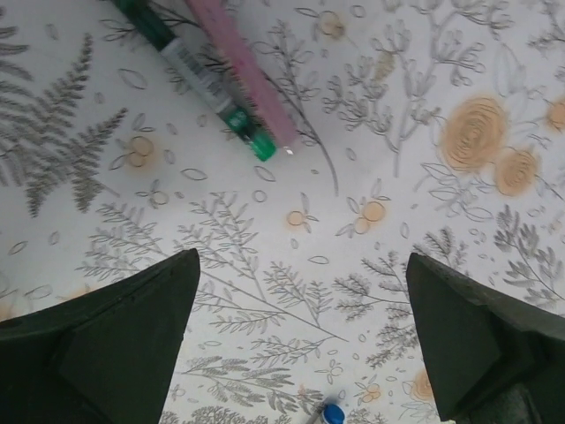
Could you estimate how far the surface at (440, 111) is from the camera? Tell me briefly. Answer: It's 183 mm away.
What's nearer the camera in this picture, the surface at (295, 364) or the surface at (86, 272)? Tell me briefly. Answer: The surface at (86, 272) is in front.
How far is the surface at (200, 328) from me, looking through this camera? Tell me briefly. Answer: About 208 mm from the camera.
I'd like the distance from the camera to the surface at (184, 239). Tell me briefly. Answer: It's about 185 mm away.
